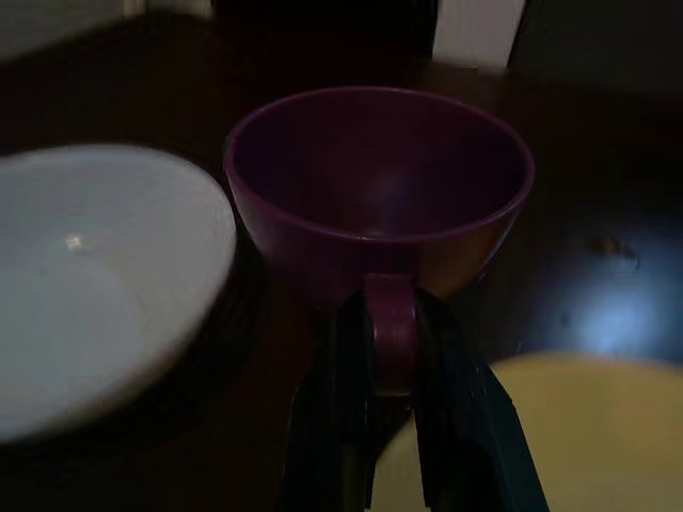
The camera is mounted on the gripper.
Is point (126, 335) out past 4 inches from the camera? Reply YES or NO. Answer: YES
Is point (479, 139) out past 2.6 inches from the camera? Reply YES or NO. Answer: YES
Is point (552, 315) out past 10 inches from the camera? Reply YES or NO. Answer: NO
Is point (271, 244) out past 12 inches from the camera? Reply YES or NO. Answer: NO
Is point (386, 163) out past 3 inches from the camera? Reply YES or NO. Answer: YES
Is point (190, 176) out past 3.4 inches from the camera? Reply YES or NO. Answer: YES
